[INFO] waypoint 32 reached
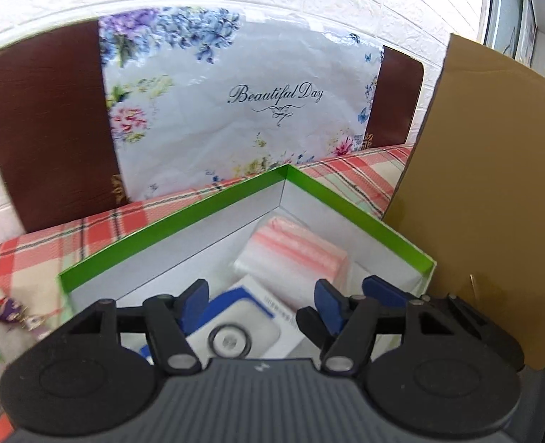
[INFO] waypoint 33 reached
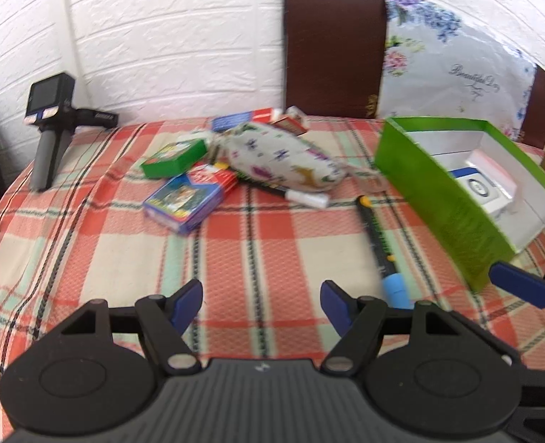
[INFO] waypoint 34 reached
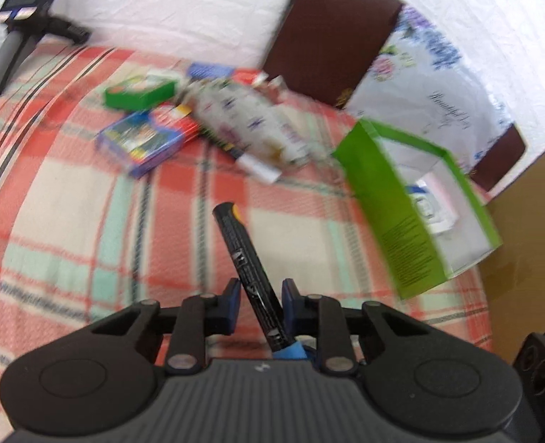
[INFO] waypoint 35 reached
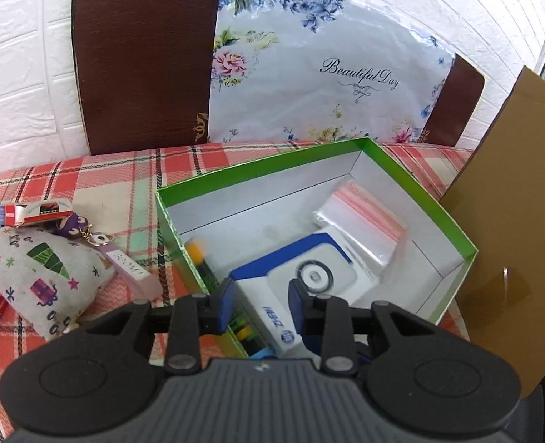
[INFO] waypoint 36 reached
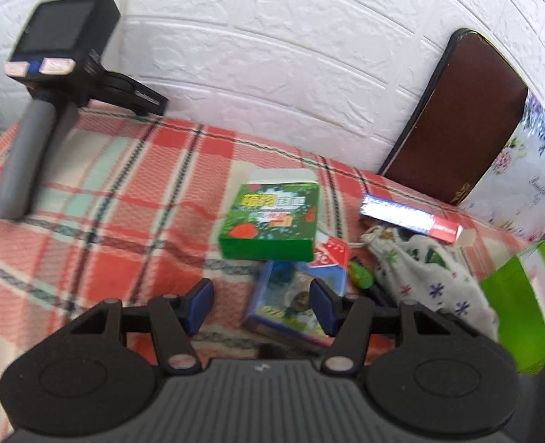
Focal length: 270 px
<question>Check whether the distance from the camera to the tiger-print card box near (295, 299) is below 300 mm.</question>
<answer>Yes</answer>
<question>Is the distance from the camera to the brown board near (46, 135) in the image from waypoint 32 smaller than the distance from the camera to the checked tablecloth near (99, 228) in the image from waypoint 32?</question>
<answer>Yes</answer>
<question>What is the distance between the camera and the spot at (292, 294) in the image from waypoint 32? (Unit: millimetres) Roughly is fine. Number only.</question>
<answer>234</answer>
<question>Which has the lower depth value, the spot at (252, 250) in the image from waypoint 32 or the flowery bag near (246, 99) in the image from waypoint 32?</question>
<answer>spot at (252, 250) in the image from waypoint 32</answer>
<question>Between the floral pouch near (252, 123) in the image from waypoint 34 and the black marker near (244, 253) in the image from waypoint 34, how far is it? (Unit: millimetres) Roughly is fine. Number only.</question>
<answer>124</answer>
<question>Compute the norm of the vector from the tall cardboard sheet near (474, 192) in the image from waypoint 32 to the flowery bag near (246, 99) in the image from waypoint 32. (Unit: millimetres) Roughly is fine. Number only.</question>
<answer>302</answer>
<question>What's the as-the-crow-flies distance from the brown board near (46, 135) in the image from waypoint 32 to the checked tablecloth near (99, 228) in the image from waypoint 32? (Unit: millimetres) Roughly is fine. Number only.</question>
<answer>139</answer>
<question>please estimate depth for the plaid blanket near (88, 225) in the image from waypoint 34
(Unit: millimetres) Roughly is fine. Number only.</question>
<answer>164</answer>
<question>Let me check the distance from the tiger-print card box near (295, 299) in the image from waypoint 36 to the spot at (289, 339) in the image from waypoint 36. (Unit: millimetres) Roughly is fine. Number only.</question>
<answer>25</answer>
